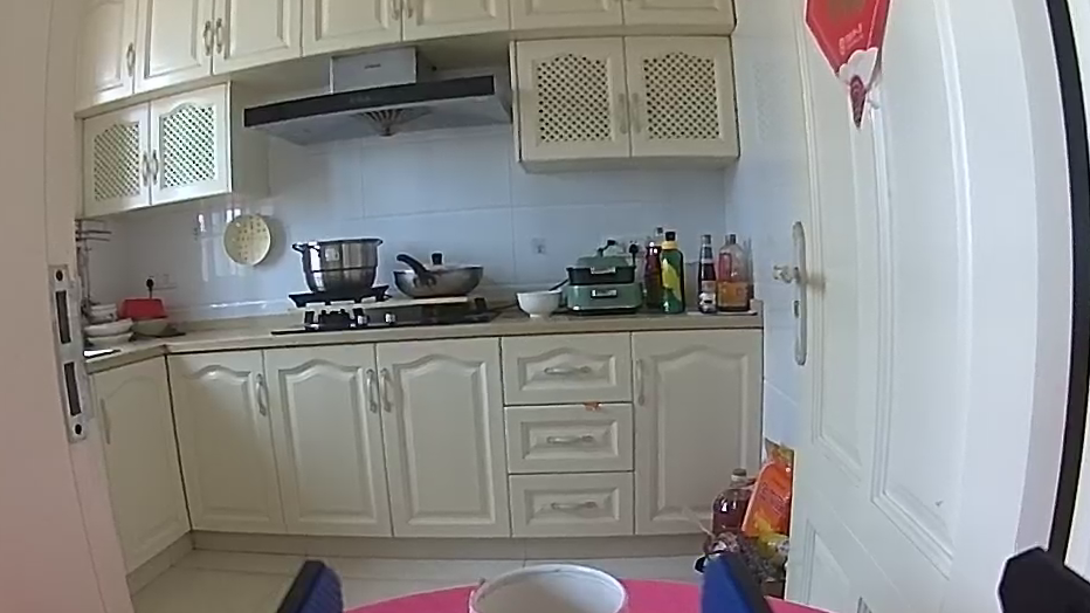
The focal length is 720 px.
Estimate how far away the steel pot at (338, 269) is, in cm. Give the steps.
Physical size ≈ 26.7 cm
Edge pixels: (303, 270), (376, 267)
Size in pixels = √((376 − 303)² + (270 − 267)²) = 73 px
Depth = focal length × physical size ÷ size in pixels = 720 × 26.7 ÷ 73 = 263.3 cm
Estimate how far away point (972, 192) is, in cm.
54.0
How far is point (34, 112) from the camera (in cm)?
42.9
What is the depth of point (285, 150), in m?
2.691
